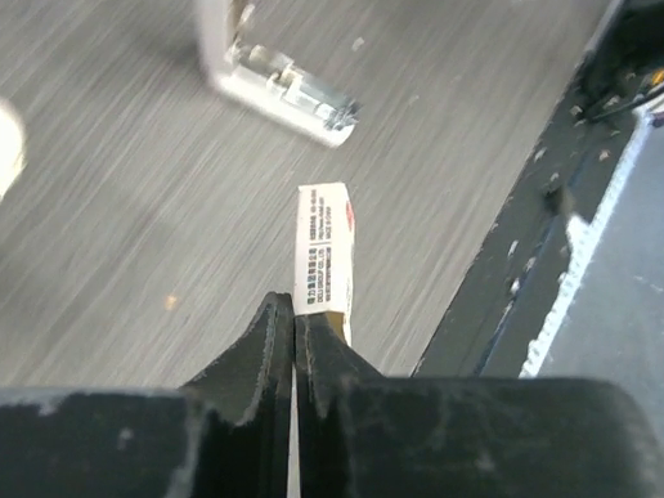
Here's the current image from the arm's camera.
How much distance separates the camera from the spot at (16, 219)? That's 25.4 cm.
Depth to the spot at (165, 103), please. About 29.4 cm from the camera.
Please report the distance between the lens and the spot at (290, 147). Somewhere near 33.8 cm.
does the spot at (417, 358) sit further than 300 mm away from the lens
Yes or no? Yes.
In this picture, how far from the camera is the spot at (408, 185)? Depth: 39.2 cm.
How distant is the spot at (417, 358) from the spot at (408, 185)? Roughly 13.4 cm.
